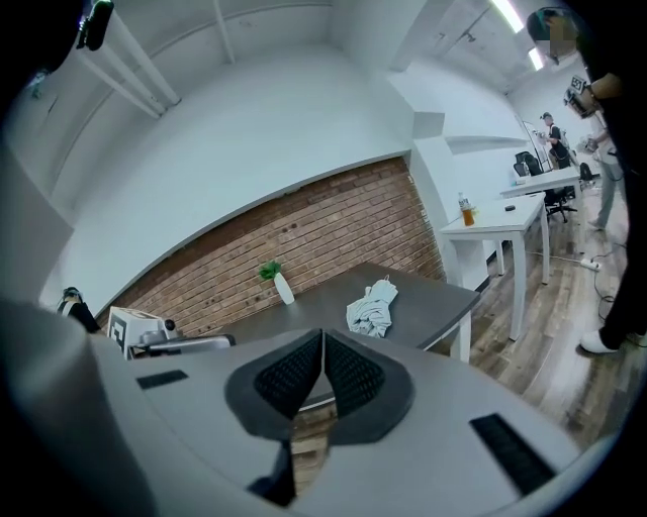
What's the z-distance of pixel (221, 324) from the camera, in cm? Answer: 100.8 centimetres
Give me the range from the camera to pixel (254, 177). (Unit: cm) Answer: 85.6 centimetres
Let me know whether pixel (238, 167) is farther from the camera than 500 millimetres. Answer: yes
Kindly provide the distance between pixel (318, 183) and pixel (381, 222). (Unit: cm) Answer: 55.5 centimetres
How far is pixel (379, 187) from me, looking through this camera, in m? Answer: 1.099 metres
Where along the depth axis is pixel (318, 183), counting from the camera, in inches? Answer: 41.1 inches
